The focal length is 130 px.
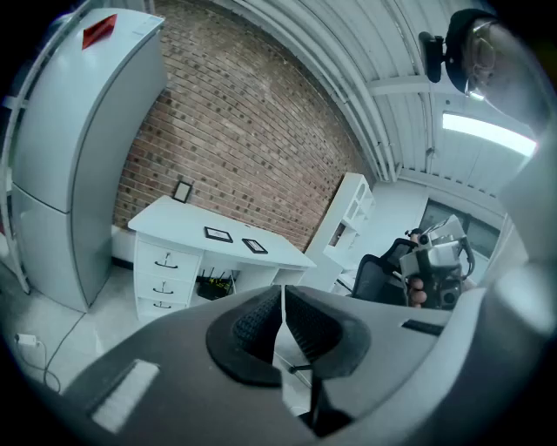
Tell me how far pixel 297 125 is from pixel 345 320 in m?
1.514

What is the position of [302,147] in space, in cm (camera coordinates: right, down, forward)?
(23.2, -78.7, 129.4)

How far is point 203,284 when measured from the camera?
1.102 meters

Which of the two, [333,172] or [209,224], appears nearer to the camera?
[209,224]

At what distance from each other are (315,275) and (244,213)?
1.163 m

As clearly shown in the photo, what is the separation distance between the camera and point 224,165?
97.8 centimetres

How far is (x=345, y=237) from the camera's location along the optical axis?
6.987 ft

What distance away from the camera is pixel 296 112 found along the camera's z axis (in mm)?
1103

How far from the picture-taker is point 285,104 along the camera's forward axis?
101.6 cm

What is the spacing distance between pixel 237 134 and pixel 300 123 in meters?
0.684

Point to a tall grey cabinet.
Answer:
(70, 157)

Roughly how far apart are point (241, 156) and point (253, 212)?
52.6cm

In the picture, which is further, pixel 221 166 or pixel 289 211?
pixel 289 211

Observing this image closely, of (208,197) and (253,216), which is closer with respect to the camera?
(208,197)

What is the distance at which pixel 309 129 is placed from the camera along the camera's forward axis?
124.8cm

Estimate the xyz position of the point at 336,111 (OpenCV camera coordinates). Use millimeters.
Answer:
(721, -1417, 1343)

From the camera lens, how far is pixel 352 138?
166.8 centimetres

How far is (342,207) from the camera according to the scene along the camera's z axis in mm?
1633
